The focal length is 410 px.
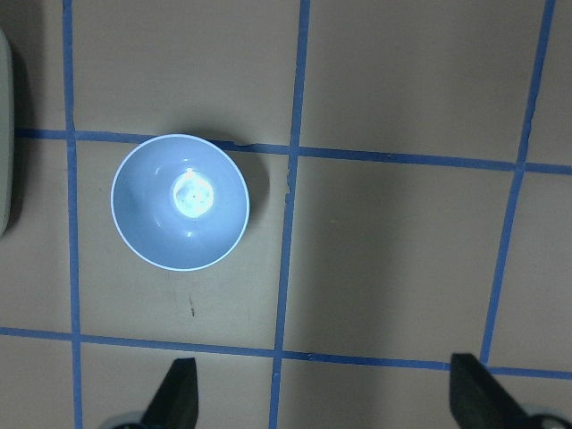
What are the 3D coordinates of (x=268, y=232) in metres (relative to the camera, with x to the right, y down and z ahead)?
(-0.022, 0.019, 0.463)

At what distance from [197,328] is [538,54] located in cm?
47.1

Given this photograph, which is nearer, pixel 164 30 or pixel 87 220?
pixel 164 30

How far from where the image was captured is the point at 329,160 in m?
0.444

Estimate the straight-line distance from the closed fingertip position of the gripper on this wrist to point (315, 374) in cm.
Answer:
35.9

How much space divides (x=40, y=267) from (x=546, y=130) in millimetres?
576

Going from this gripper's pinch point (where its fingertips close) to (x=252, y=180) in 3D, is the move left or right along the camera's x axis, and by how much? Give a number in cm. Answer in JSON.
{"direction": "left", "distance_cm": 5.2}

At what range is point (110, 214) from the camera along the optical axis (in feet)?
1.521

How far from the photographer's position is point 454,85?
16.77 inches

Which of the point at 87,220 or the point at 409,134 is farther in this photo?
the point at 87,220

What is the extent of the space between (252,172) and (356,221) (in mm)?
125

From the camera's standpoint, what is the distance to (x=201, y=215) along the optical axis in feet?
1.482

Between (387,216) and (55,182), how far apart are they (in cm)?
36.7

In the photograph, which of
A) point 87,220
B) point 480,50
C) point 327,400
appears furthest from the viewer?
point 327,400

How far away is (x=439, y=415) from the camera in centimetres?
50.0

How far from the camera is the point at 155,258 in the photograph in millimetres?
415

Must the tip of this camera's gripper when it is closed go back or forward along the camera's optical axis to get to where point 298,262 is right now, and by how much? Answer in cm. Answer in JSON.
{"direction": "forward", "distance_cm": 30.7}

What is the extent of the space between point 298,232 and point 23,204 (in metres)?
0.308

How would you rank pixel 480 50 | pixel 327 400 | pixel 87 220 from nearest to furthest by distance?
1. pixel 480 50
2. pixel 87 220
3. pixel 327 400

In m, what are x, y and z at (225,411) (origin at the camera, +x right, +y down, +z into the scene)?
(-0.077, 0.239, 0.506)

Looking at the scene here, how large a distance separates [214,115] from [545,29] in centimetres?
34.6

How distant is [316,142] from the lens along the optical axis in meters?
0.441

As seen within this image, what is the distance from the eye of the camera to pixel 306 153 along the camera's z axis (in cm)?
44.4

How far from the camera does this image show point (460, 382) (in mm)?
136

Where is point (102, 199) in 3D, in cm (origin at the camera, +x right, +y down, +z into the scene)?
(-20.7, -1.8, 46.1)

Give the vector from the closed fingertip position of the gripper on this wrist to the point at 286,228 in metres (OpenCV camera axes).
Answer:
(-0.015, -0.044, 0.301)

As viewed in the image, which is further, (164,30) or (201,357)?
(201,357)
